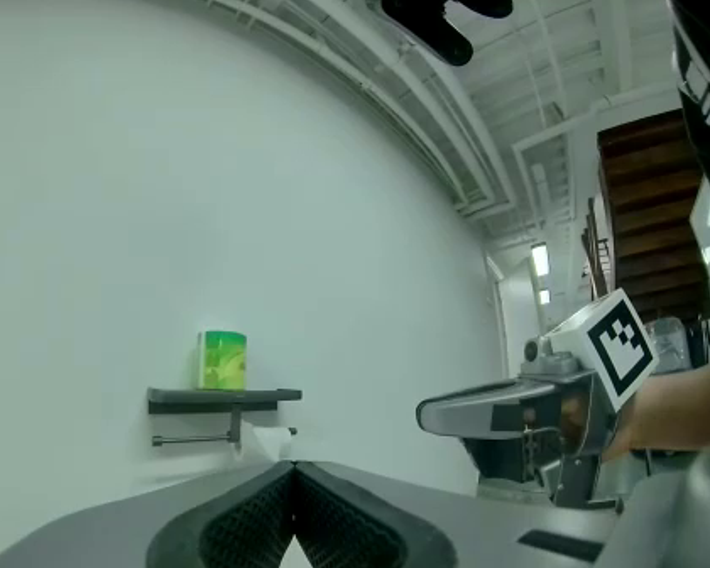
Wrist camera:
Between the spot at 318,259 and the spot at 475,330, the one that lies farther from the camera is the spot at 475,330.
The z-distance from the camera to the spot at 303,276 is 70 cm.
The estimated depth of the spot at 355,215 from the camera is 101 cm.
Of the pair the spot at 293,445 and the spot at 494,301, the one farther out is the spot at 494,301.
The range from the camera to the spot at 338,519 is 6 cm.
